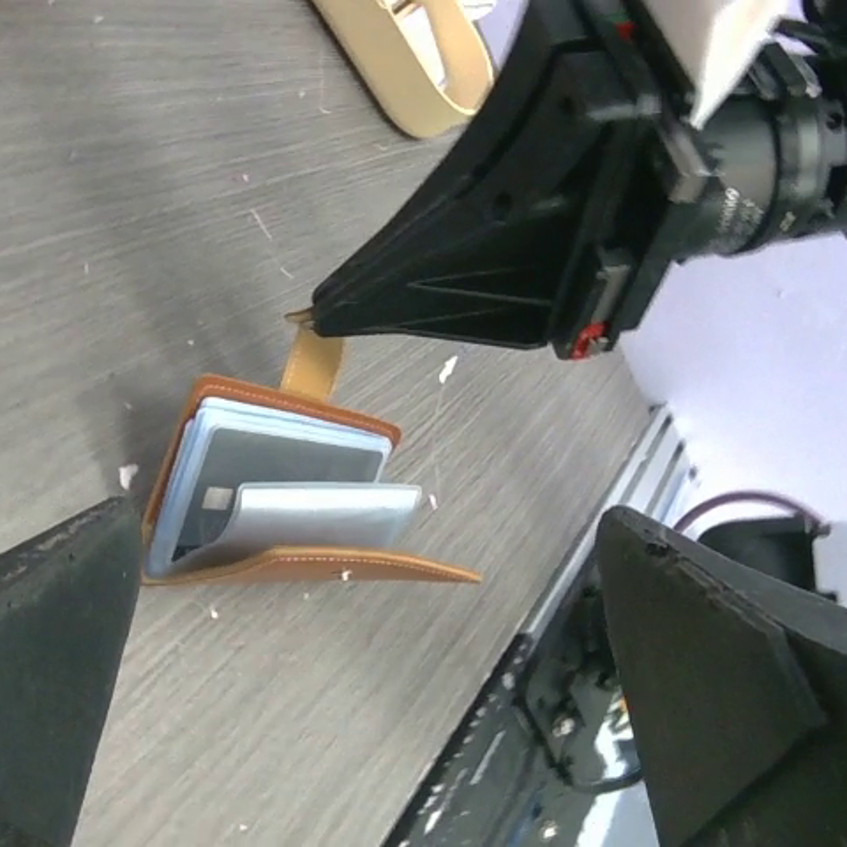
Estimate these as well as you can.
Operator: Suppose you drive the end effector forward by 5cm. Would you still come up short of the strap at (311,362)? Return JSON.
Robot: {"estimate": true}
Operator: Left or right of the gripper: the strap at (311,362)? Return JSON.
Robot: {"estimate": "left"}
